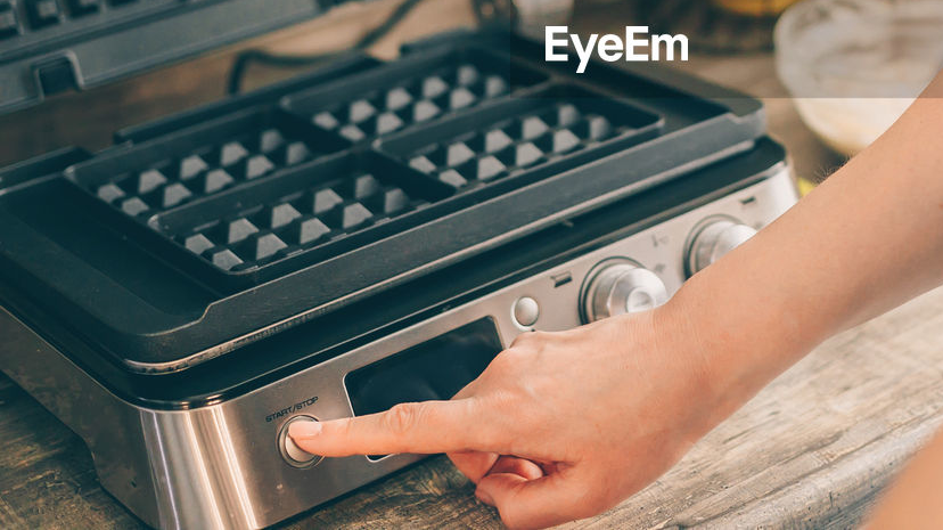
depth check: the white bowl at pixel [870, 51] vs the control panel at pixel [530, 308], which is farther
the white bowl
